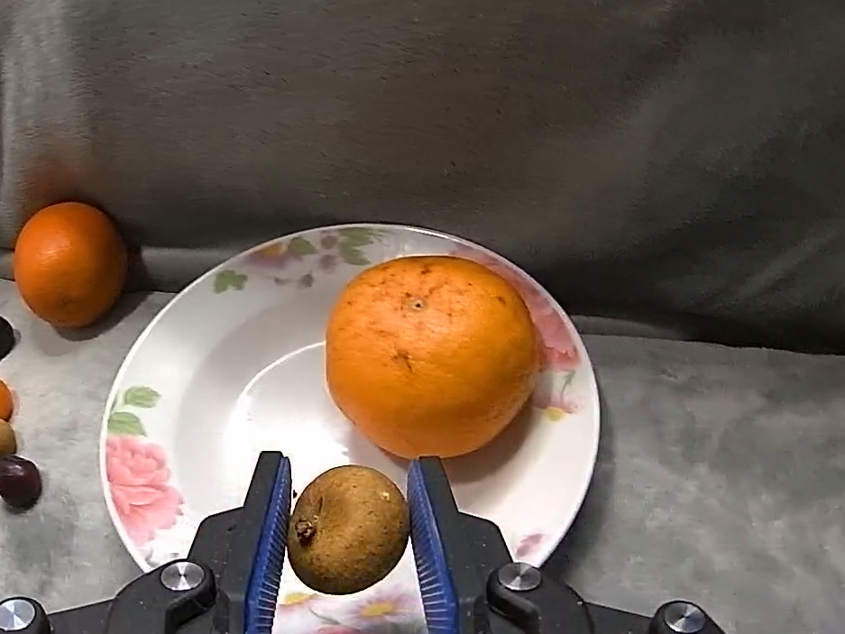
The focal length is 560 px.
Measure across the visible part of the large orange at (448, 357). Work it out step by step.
Actual size: about 6.9 cm
Edge pixels: (326, 357), (539, 357)
Size in pixels = 539 - 326 = 213 px
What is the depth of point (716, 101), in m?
0.143
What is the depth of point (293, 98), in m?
0.196
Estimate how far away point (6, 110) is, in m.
0.236
